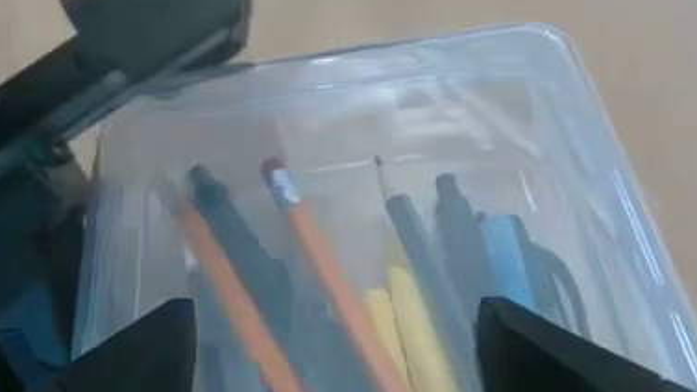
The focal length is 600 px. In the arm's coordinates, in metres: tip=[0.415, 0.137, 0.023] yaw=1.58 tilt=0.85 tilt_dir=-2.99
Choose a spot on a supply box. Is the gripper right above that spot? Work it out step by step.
Supply box: at (400, 274)
Spot straight below the gripper: (356, 387)
Offset right in the picture ≈ 0.012 m
Offset up in the picture ≈ 0.029 m
Picture right, in the arm's axes = (cos(yaw), sin(yaw)) = (cos(1.58), sin(1.58)) = (-0.009, 1.000)
Picture up, in the arm's axes = (-sin(yaw), cos(yaw)) = (-1.000, -0.009)
Move = offset right × picture right + offset up × picture up = 0.012 × (-0.009, 1.000) + 0.029 × (-1.000, -0.009) = (-0.029, 0.012) m
Goal = tip + move = (0.415, 0.137) + (-0.029, 0.012) = (0.386, 0.149) m
Distance to move = √((-0.029)² + 0.012²) = 0.031 m
Lined up (within 0.02 m)? 0.031 ≥ 0.02, so no
